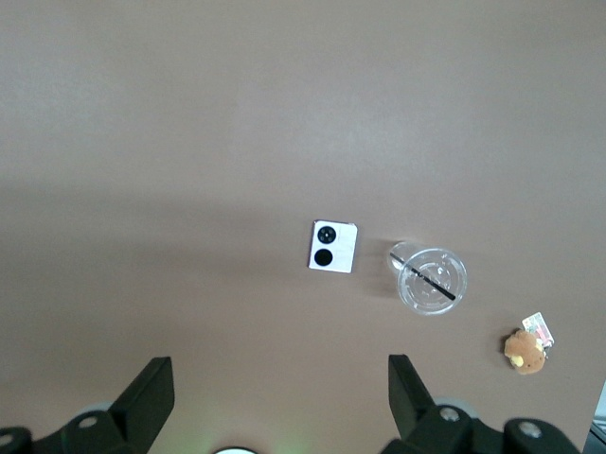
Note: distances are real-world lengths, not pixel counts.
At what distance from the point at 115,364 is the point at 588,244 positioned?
0.89m

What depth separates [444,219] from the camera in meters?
0.64

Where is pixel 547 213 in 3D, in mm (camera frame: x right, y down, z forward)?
(426, -27, 638)

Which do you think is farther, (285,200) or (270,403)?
(270,403)

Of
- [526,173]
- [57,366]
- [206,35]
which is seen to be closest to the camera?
[206,35]

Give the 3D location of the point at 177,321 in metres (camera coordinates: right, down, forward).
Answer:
(-0.232, 0.168, 0.663)

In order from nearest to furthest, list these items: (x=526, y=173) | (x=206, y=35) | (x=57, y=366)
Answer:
(x=206, y=35) < (x=526, y=173) < (x=57, y=366)

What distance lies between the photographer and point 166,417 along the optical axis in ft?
0.46

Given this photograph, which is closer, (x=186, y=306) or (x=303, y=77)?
(x=303, y=77)

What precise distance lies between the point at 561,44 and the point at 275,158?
50.1 cm

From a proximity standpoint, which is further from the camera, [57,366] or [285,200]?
[57,366]

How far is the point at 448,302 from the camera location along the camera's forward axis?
52.0 cm

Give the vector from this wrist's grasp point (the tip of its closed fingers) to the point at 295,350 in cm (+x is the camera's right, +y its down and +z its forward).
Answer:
(-0.6, 16.6, 51.3)

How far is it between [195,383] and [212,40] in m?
0.60

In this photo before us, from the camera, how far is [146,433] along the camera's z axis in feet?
0.41

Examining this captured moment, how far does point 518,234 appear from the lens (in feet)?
2.11

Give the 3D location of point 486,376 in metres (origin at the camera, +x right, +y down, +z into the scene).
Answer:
(0.344, 0.283, 0.691)

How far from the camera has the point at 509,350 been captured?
66.0 cm

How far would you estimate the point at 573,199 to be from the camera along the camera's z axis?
2.080 feet

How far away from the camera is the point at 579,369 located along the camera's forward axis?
69.0 cm

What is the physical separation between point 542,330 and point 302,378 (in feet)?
1.49

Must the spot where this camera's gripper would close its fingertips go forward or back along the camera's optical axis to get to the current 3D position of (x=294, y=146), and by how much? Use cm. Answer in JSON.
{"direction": "forward", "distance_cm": 45.0}

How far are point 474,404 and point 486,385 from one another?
0.145ft

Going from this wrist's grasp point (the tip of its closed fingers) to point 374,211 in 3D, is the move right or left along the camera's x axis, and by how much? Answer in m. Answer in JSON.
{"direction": "right", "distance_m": 0.130}

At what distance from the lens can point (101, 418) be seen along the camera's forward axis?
106 millimetres

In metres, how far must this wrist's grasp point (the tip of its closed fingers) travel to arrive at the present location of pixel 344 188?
0.49

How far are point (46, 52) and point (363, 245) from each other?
0.61 meters
